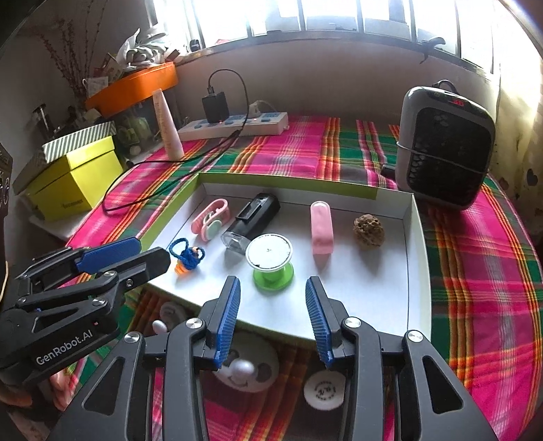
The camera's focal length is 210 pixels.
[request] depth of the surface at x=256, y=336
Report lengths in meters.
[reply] 0.124 m
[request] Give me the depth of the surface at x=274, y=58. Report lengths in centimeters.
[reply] 41.9 cm
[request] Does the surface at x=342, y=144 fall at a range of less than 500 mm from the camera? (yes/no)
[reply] Yes
